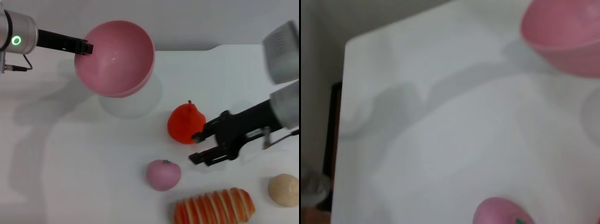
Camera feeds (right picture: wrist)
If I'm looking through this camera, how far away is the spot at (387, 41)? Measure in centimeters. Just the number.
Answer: 61.7
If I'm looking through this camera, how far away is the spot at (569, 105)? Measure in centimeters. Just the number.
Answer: 38.5
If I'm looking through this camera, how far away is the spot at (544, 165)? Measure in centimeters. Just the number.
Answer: 34.5
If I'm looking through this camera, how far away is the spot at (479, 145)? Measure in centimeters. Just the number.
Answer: 39.3
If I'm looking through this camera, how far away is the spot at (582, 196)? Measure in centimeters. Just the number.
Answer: 31.2
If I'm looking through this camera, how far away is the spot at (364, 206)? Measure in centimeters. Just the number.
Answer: 39.3
